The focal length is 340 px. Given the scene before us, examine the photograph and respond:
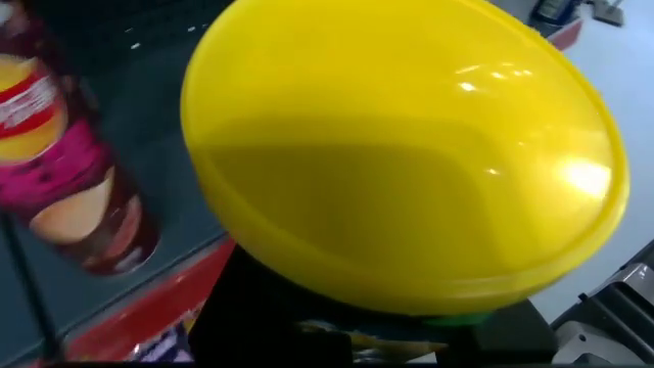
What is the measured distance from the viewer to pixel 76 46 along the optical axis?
39.0cm

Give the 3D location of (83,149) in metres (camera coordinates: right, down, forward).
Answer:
(-0.130, -0.021, 0.178)

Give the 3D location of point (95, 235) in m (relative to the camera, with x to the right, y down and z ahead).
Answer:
(-0.155, 0.031, 0.223)

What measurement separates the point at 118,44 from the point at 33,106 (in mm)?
331

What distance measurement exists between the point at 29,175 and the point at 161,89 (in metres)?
0.268

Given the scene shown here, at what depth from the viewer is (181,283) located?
271 mm

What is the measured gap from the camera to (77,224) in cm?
20.9

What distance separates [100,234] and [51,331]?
0.087 metres

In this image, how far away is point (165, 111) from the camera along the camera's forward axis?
1.254ft

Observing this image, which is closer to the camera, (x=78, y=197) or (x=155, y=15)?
(x=78, y=197)

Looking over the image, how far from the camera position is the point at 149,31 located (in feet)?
1.400

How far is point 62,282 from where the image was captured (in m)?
0.259

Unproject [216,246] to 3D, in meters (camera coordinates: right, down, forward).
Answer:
(-0.094, 0.048, 0.285)

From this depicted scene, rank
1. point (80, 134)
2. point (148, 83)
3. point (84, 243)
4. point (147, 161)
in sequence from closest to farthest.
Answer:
point (80, 134), point (84, 243), point (147, 161), point (148, 83)

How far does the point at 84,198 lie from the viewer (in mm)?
198

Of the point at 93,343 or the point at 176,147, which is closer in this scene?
the point at 93,343

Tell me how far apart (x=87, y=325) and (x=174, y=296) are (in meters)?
0.059

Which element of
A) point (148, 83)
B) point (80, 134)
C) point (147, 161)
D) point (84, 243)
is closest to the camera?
point (80, 134)

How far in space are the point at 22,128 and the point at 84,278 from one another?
0.159 m

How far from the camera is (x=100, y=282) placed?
0.261 m

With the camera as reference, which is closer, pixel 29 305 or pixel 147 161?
pixel 29 305

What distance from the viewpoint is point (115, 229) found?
23.0 cm

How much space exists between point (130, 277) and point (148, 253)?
2.2 cm
